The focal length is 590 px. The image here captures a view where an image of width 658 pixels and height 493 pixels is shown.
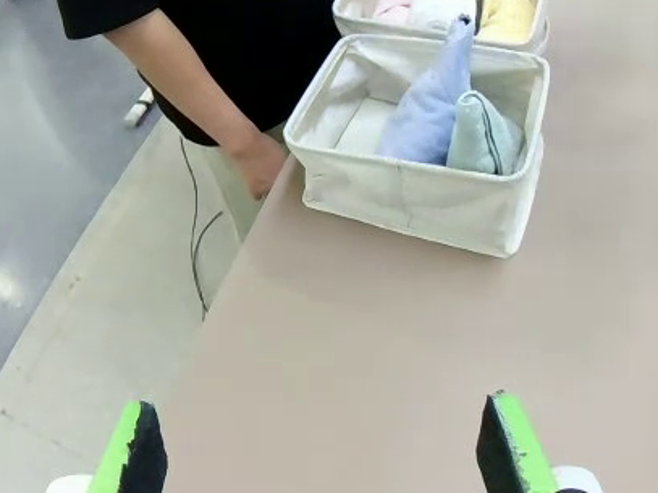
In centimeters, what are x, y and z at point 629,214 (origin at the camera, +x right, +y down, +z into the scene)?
(38.6, -4.2, 68.4)

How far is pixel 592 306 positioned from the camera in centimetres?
62.6

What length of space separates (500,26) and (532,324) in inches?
16.18

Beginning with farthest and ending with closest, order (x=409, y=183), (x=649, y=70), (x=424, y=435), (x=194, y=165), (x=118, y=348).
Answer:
(x=194, y=165) → (x=118, y=348) → (x=649, y=70) → (x=409, y=183) → (x=424, y=435)

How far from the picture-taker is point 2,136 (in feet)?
7.538

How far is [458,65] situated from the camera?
0.648 m

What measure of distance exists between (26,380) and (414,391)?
4.834 ft

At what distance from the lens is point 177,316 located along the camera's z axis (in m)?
1.680

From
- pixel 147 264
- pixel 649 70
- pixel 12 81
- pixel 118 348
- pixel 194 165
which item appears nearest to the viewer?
pixel 649 70

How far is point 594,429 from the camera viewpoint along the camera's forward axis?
1.811 ft

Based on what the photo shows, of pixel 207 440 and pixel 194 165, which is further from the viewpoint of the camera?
pixel 194 165

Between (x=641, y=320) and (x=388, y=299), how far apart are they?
0.299 metres

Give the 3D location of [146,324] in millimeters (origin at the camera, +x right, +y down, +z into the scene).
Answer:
(-543, 231, 1677)

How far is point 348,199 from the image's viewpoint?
704 millimetres

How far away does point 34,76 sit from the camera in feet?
8.246

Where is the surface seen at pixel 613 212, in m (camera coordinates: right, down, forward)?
(0.364, -0.044, 0.690)

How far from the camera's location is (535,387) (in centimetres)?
58.7

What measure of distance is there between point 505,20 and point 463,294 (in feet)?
1.311

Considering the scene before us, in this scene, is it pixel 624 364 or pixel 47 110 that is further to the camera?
pixel 47 110

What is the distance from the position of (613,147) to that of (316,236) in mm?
432

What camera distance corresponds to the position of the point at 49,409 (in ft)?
5.128

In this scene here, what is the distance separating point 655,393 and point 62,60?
9.141 feet

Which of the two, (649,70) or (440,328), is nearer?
(440,328)
